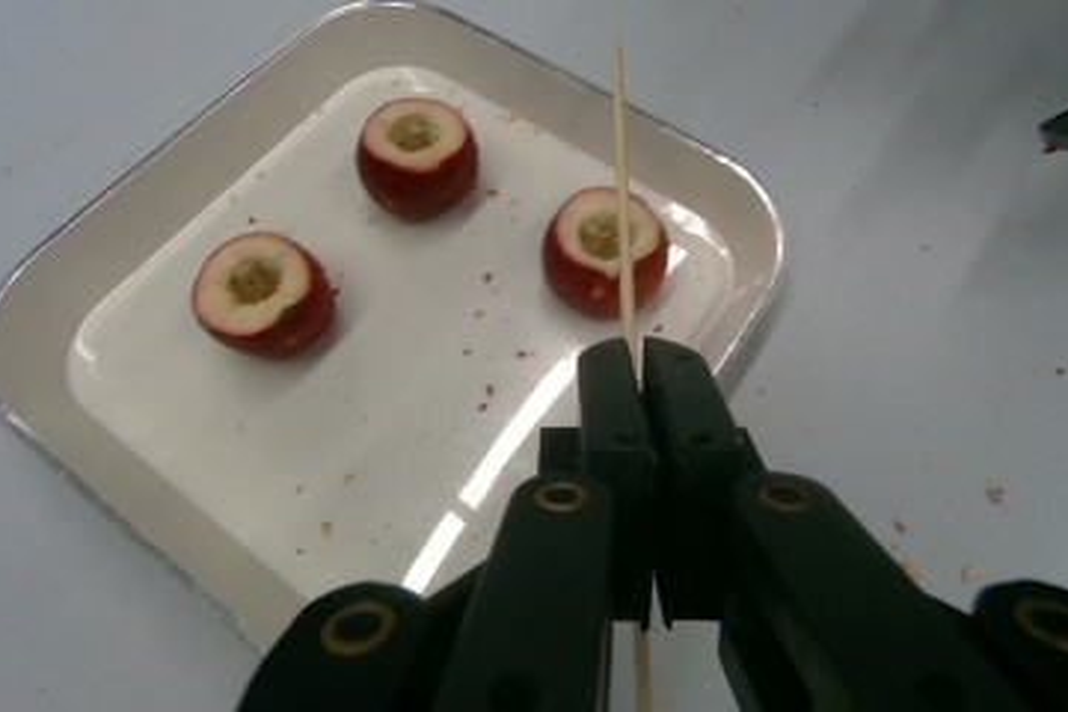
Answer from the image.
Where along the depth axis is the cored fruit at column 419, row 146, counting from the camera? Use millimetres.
167 millimetres from the camera.
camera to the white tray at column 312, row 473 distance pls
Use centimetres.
Estimated at 14.8 centimetres.
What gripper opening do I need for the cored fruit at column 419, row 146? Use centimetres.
Best guess: 2.9 centimetres.
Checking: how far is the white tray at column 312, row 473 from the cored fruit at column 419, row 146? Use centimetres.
Roughly 8.6 centimetres.
